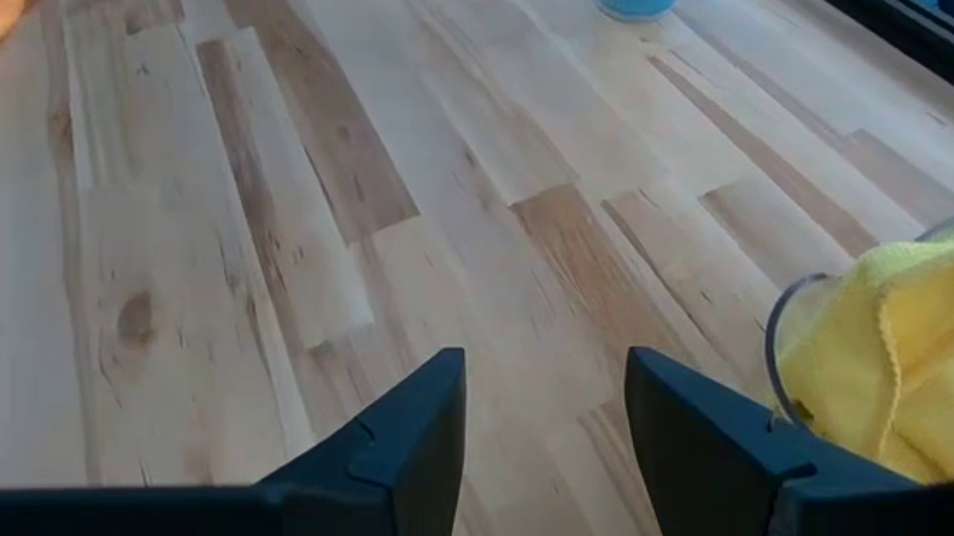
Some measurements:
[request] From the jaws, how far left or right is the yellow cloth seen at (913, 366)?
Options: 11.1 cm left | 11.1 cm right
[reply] 11.1 cm right
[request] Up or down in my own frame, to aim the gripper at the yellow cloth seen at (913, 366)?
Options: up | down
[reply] down
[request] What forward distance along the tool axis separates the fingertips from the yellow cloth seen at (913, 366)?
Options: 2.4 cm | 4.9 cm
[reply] 4.9 cm
